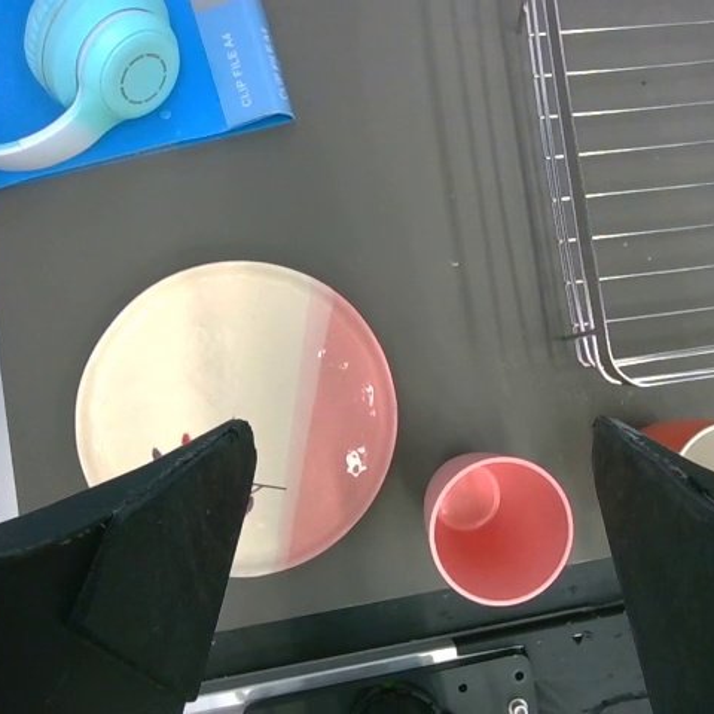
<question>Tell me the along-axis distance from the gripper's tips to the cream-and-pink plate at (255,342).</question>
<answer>approx. 0.179 metres</answer>
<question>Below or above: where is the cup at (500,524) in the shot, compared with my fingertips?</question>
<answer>below</answer>
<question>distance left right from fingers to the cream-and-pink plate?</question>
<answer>0.112 metres left</answer>
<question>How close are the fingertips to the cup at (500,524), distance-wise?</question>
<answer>approx. 0.259 metres</answer>
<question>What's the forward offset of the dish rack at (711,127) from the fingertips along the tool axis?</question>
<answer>approx. 0.343 metres</answer>
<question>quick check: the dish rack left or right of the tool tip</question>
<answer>right</answer>
